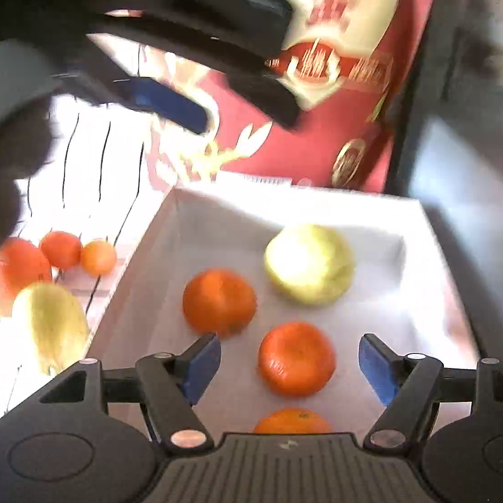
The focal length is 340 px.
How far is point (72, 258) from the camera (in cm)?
25.4
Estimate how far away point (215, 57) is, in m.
0.094
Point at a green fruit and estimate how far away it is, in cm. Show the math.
Location: (308, 259)
Edges: (282, 230), (340, 295)
Size in the image = sqrt((340 - 282)^2 + (295 - 230)^2) = 87 px
True size: about 6.1 cm
Distance = focal length * true size / size in the image = 340 * 6.1 / 87 = 23.8 cm
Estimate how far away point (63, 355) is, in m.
0.169
